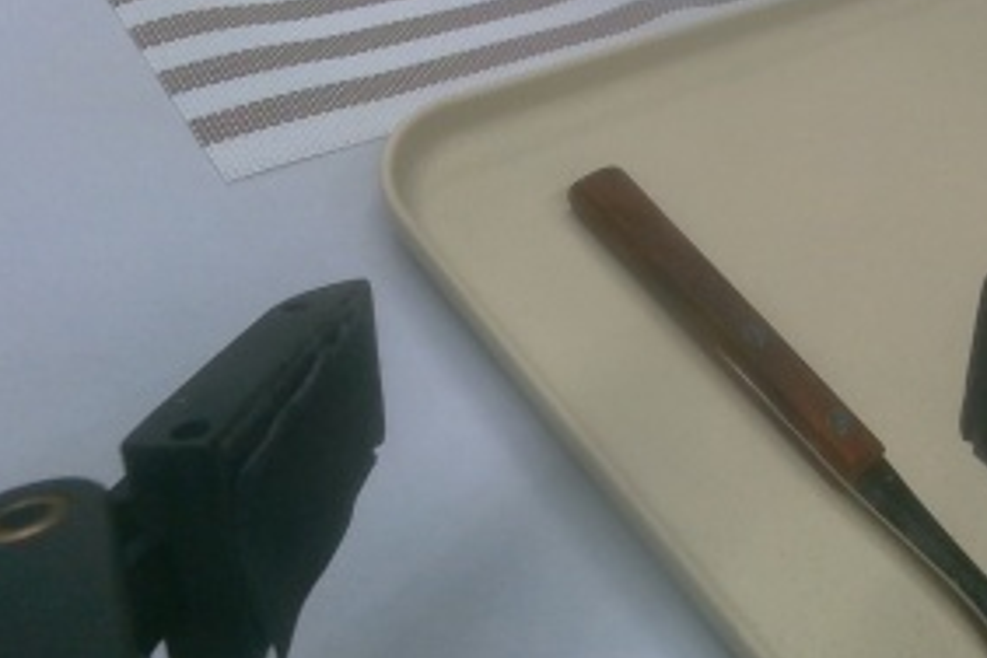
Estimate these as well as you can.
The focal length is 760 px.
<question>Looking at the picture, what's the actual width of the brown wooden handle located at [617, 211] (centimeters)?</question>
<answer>Looks like 1.5 centimeters.</answer>
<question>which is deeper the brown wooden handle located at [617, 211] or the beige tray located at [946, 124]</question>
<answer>The beige tray is farther.</answer>
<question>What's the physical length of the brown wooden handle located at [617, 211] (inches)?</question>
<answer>I'd guess 3.9 inches.</answer>
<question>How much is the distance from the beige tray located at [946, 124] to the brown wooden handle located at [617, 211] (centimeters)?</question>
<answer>I'd say 15.1 centimeters.</answer>
